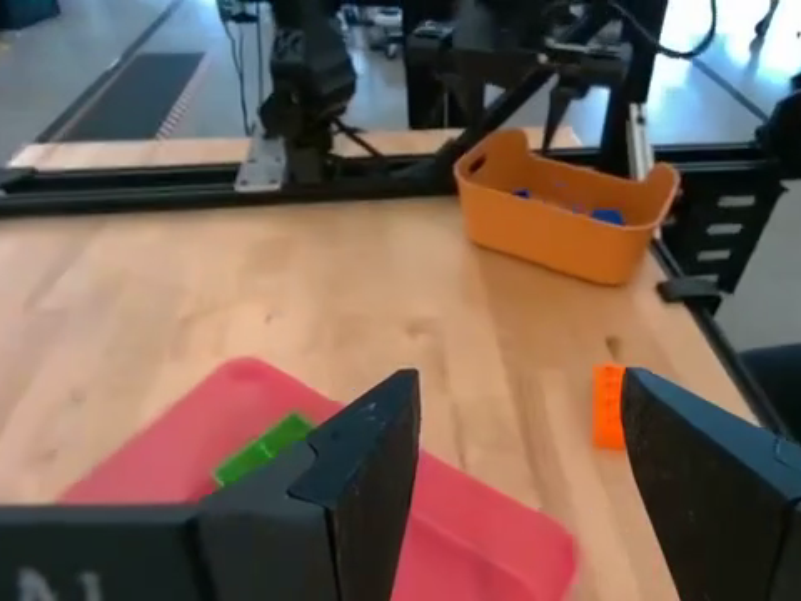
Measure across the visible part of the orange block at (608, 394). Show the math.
Real span ≈ 6.6 cm
Edge pixels: (607, 448), (609, 364)
Apparent span = √((609 - 607)² + (448 - 364)²) = 84 px
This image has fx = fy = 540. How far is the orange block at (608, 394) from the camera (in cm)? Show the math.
Distance from the camera = focal length × real span / apparent span = 540 × 6.6 / 84 = 42.4 cm
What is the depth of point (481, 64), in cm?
40.3
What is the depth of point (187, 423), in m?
0.339
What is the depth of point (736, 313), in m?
1.672
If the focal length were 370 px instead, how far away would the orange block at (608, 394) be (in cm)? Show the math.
Distance from the camera = focal length × real span / apparent span = 370 × 6.6 / 84 = 29.1 cm
